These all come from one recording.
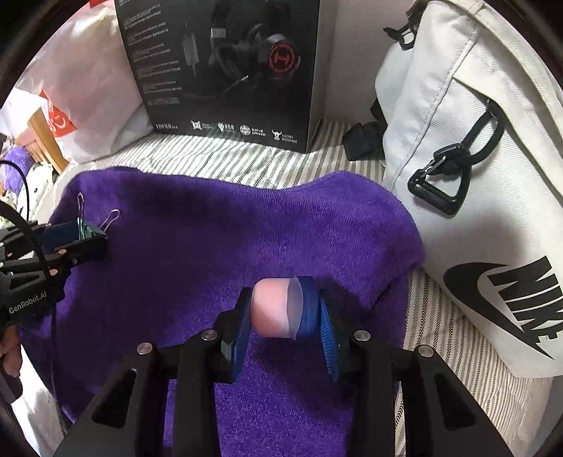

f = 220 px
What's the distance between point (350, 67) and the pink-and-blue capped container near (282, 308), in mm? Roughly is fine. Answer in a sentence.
Point (350, 67) and the pink-and-blue capped container near (282, 308) are 244 millimeters apart.
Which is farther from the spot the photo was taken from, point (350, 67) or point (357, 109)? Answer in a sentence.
From the camera's viewpoint, the farther of point (350, 67) and point (357, 109) is point (357, 109).
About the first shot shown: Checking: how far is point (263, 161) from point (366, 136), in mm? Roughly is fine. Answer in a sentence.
Measured in 3D, the distance from point (263, 161) to point (366, 136) is 109 millimeters.
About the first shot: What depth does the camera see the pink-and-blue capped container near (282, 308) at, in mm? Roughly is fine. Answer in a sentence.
By my estimate, the pink-and-blue capped container near (282, 308) is 104 millimeters from the camera.
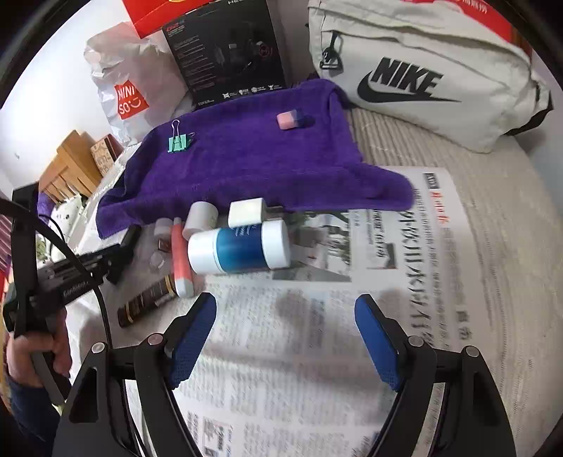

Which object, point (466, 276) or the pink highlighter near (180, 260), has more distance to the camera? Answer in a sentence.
Of point (466, 276) and the pink highlighter near (180, 260), the one sitting further away is the pink highlighter near (180, 260).
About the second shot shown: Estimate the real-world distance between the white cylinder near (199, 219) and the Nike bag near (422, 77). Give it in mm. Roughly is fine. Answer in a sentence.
The white cylinder near (199, 219) and the Nike bag near (422, 77) sit about 305 millimeters from each other.
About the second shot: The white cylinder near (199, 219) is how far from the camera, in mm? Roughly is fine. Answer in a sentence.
The scene depth at the white cylinder near (199, 219) is 181 millimeters.
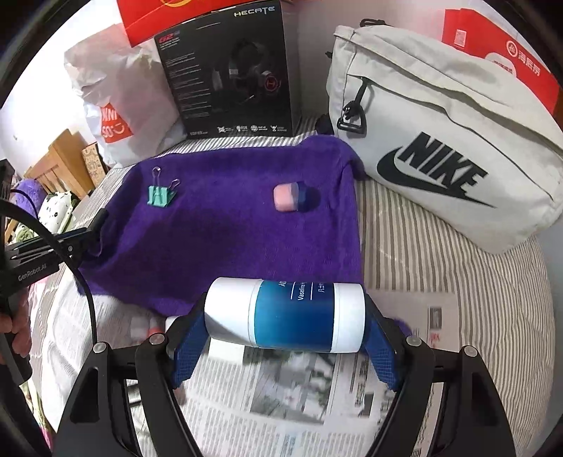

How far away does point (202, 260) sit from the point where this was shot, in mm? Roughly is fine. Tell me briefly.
The z-distance from the camera to point (202, 260) is 212 millimeters.
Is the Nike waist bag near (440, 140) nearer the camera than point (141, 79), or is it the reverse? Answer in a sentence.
Checking the Nike waist bag near (440, 140) against point (141, 79), the one with less depth is the Nike waist bag near (440, 140).
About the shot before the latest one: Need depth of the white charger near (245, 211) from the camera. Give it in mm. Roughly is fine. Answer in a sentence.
The estimated depth of the white charger near (245, 211) from the camera is 175 millimeters.
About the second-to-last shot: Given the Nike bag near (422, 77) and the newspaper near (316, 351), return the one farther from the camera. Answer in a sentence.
As for the Nike bag near (422, 77) and the newspaper near (316, 351), the farther away is the Nike bag.
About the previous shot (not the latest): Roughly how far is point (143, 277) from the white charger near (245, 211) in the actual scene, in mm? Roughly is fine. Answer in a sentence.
A straight line from point (143, 277) to the white charger near (245, 211) would be 135 millimeters long.
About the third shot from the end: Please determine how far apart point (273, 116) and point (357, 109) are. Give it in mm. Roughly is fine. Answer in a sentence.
In the real scene, point (273, 116) and point (357, 109) are separated by 116 millimeters, point to point.
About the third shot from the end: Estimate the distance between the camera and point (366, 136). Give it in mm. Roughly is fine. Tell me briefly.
The camera is separated from point (366, 136) by 195 millimeters.
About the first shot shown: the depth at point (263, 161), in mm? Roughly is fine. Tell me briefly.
The depth of point (263, 161) is 202 millimeters.
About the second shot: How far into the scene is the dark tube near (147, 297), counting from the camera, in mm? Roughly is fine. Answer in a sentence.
The dark tube near (147, 297) has a depth from the camera of 165 millimeters.
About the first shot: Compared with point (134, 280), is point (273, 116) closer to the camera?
no
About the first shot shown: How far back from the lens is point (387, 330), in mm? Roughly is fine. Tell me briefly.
Point (387, 330) is at a depth of 99 millimeters.
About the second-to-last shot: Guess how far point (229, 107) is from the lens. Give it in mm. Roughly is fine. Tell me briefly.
Point (229, 107) is at a depth of 297 millimeters.
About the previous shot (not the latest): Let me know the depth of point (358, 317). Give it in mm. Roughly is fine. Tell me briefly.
Point (358, 317) is at a depth of 107 millimeters.
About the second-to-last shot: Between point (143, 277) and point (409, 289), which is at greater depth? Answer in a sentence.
Seen from the camera, of point (143, 277) and point (409, 289) the further one is point (143, 277).
